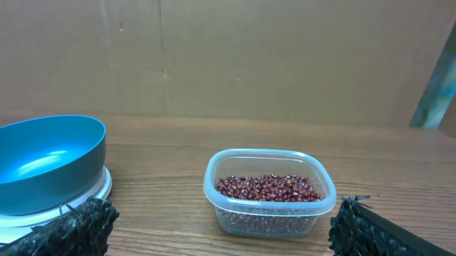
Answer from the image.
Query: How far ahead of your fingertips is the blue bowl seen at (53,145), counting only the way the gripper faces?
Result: 9.7 inches
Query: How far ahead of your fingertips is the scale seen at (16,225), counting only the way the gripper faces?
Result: 4.5 inches
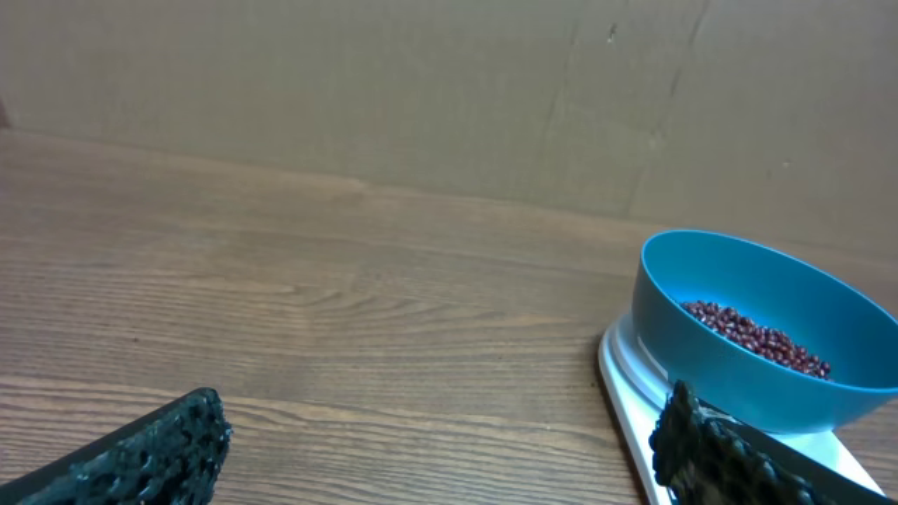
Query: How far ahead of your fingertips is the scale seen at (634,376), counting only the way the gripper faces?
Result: 6.9 inches
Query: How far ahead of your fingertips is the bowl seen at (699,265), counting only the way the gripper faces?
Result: 10.5 inches
